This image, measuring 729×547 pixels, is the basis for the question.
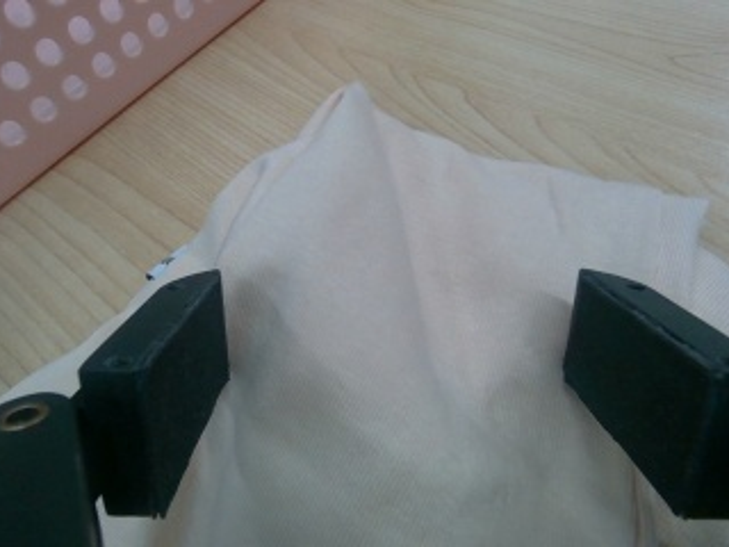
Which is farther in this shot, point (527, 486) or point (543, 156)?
point (543, 156)

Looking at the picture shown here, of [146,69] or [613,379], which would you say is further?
[146,69]

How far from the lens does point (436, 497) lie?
81mm

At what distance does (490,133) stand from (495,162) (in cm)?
3.6

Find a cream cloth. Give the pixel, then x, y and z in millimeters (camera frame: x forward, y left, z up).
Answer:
(443, 343), at (104, -16, -15)

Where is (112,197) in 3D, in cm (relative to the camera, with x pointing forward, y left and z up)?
(18.8, 9.7, 2.9)

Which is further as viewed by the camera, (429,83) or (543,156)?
(429,83)

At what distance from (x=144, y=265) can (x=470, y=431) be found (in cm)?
12.6

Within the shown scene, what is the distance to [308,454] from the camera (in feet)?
0.277

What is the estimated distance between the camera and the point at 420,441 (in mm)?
84

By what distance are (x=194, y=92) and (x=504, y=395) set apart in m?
0.189

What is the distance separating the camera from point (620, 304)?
0.249ft

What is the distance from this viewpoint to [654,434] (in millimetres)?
71

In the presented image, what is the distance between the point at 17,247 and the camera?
182 mm

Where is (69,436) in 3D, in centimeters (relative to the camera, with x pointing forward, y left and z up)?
(5.9, 3.6, -2.0)

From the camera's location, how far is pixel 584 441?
0.268 feet

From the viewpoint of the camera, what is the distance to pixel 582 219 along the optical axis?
112mm

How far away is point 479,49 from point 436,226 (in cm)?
11.5
